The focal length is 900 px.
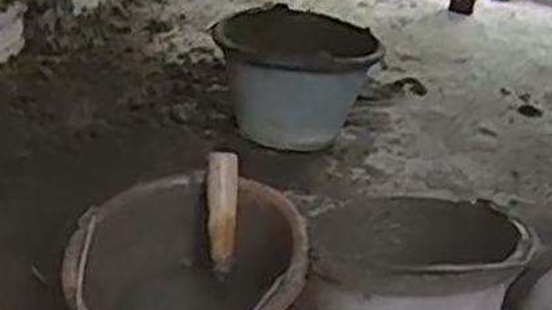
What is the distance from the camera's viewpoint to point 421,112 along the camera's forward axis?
1.629 meters

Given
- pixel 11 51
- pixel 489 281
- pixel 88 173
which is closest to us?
pixel 489 281

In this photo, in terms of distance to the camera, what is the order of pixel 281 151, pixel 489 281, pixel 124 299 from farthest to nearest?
pixel 281 151, pixel 124 299, pixel 489 281

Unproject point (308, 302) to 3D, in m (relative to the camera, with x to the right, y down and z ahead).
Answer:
(0.034, 0.157, 0.960)

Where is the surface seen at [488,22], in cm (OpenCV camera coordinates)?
(51.6, -32.3, 222.6)

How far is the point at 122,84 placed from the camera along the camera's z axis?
5.218 ft

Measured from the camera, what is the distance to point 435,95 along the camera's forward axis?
171.9 cm

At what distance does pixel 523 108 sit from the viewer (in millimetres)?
1676

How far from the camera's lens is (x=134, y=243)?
90.9cm

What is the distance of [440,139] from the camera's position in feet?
5.029

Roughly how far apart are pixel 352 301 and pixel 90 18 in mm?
1234

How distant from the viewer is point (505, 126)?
160.6cm

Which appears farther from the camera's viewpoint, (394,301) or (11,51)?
(11,51)

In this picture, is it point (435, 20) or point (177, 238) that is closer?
point (177, 238)

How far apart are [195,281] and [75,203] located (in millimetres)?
332

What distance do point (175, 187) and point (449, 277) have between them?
31.0 centimetres

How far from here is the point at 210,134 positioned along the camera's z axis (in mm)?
1480

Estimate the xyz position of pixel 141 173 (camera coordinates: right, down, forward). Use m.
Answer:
(-0.196, 0.026, 1.308)

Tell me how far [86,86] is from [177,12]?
50.1 cm

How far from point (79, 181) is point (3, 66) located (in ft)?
1.645

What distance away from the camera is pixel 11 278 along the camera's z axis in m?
1.036

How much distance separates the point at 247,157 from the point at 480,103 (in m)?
0.512

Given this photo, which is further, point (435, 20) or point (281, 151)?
point (435, 20)
